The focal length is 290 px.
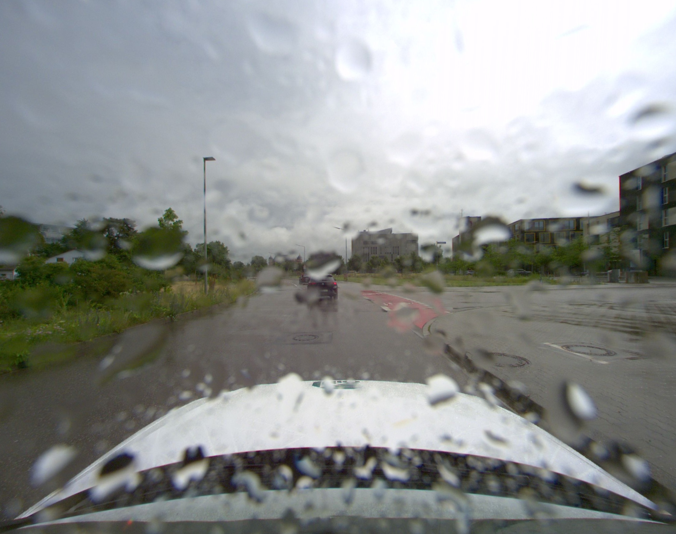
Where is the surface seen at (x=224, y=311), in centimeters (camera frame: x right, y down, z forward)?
(-650, 253, 1645)

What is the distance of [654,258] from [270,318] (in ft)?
167

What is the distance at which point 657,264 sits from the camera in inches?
1652

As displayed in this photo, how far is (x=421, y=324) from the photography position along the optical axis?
26.4ft

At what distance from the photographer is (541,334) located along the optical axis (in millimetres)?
6169

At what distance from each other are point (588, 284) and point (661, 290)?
6.98 m

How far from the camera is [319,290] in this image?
633 inches

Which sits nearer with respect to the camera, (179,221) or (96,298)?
(96,298)

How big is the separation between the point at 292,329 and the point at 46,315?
7.56 m

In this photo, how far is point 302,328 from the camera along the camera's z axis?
8.02 meters

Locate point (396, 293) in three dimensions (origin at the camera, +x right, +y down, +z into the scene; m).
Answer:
(4.03, 1.85, 20.30)

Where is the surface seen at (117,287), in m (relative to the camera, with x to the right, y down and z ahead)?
(-8.70, 0.78, 11.24)

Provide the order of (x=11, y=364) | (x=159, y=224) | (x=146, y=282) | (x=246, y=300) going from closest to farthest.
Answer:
(x=11, y=364)
(x=146, y=282)
(x=159, y=224)
(x=246, y=300)

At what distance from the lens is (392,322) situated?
8.51 m

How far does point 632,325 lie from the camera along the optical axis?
7.13 meters

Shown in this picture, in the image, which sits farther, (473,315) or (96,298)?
(96,298)

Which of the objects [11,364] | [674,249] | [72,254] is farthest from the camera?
[72,254]

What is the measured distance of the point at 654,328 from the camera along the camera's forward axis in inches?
268

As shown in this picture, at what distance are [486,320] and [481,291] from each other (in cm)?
1475

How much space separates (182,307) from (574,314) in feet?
43.1

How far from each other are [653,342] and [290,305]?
13.3m

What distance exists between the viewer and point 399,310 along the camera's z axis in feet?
38.1

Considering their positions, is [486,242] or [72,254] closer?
[486,242]
